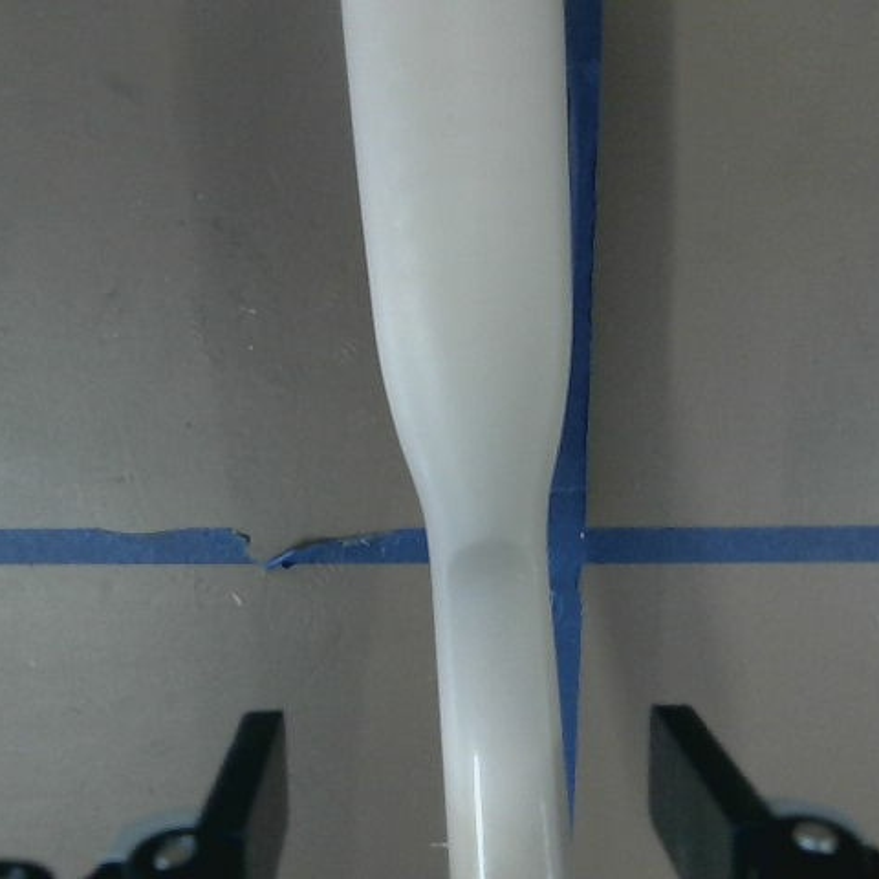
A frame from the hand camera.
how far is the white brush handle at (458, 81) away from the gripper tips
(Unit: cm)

12

